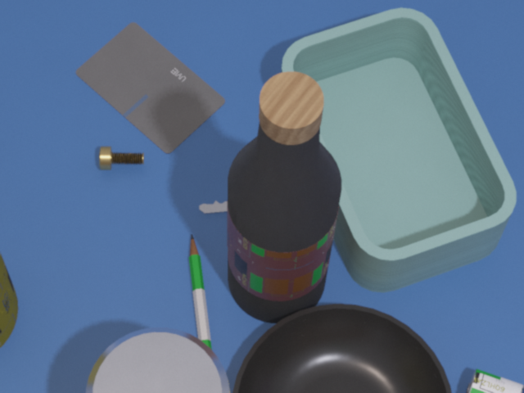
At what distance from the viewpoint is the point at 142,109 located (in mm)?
923

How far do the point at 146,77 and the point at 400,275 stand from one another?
0.215m

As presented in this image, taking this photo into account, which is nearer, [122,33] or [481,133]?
[481,133]

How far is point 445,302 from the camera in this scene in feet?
2.869

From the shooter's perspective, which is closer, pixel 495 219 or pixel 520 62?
pixel 495 219

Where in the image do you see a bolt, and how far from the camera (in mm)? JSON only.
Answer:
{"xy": [117, 158], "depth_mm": 898}

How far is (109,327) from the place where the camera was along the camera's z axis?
86.3cm

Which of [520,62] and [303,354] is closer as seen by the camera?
[303,354]

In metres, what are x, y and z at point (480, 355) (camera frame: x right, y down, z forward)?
(0.130, 0.095, 0.861)

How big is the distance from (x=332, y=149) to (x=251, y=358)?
0.511 ft

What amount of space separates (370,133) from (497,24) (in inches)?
4.76

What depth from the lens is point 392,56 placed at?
93.7cm

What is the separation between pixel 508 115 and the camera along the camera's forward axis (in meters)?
0.927

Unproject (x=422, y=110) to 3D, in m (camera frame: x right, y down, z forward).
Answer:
(0.103, -0.055, 0.924)

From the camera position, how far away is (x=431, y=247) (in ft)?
2.726

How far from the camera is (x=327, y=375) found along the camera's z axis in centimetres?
85.0

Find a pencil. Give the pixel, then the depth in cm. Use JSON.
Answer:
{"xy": [199, 295], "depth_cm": 86.6}

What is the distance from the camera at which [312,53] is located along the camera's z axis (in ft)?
2.933

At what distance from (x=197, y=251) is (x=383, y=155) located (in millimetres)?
134
